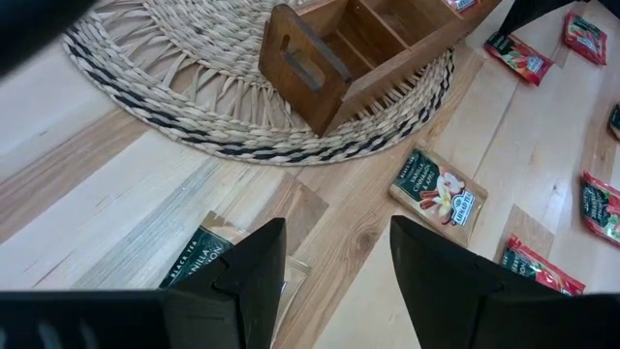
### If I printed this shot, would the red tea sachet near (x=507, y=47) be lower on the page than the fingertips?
No.

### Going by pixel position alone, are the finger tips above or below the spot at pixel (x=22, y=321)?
In the shot, the finger tips are above the spot at pixel (x=22, y=321).

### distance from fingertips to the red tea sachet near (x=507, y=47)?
The fingertips are 36.8 cm from the red tea sachet near (x=507, y=47).

